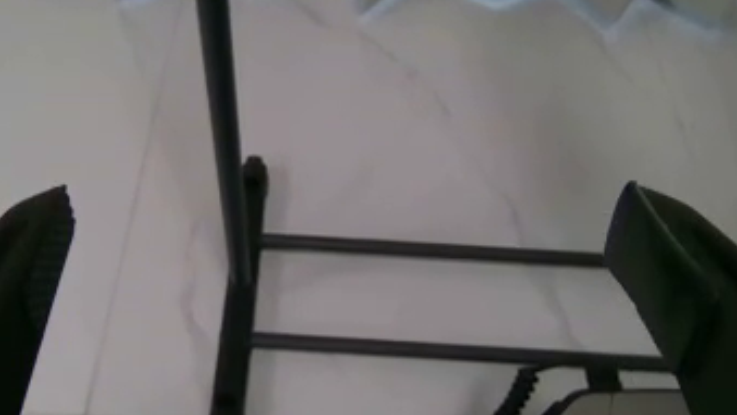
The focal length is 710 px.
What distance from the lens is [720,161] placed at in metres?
1.088

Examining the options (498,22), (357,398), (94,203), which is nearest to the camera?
(357,398)

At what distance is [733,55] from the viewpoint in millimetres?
1234

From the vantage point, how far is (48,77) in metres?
1.041

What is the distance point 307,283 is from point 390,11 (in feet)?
1.817

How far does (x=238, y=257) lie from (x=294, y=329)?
0.124m

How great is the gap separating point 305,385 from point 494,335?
0.779 ft

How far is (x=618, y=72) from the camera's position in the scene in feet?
3.875

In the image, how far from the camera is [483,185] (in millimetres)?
1010

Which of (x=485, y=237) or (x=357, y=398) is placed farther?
(x=485, y=237)

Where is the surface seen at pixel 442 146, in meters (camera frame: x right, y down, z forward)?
(0.103, -0.087, 1.045)

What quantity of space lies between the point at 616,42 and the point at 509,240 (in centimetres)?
46.8

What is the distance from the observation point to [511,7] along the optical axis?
1254 mm

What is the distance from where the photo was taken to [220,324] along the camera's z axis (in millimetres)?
804

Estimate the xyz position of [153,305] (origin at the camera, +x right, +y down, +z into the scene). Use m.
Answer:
(-0.262, 0.119, 0.835)

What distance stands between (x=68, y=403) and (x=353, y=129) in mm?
542

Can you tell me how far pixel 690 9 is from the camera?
4.136 feet

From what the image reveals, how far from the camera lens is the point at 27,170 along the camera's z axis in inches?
36.72

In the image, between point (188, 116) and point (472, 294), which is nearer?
point (472, 294)

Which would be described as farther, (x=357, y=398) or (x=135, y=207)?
(x=135, y=207)

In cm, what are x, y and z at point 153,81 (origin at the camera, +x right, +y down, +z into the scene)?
(-33.0, -19.3, 106.0)

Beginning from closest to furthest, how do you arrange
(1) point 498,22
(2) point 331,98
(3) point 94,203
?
(3) point 94,203 < (2) point 331,98 < (1) point 498,22

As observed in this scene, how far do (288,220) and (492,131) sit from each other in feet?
1.125
